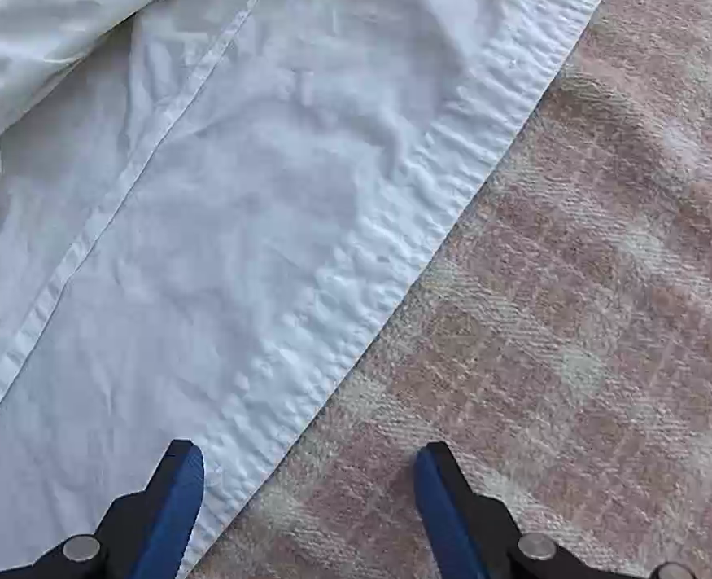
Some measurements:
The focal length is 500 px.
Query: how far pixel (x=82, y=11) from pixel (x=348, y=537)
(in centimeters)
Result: roughly 19.8 centimeters
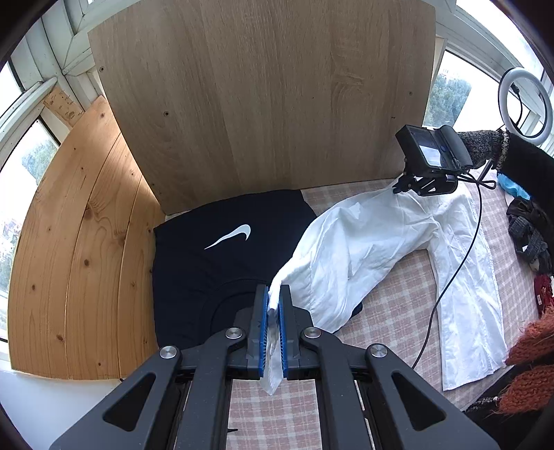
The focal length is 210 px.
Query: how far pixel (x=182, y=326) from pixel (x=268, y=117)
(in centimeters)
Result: roughly 32.3 centimeters
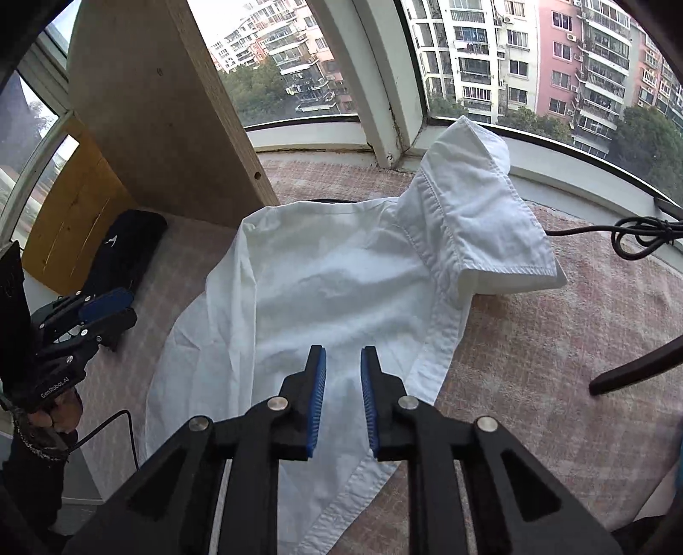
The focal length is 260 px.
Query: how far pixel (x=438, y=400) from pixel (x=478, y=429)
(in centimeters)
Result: roughly 10.8 centimeters
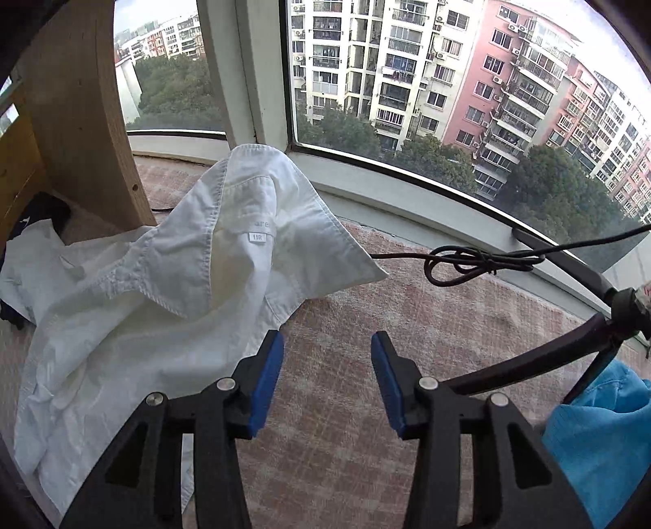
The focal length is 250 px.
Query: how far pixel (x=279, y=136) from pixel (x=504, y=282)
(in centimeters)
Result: roughly 24.6 centimeters
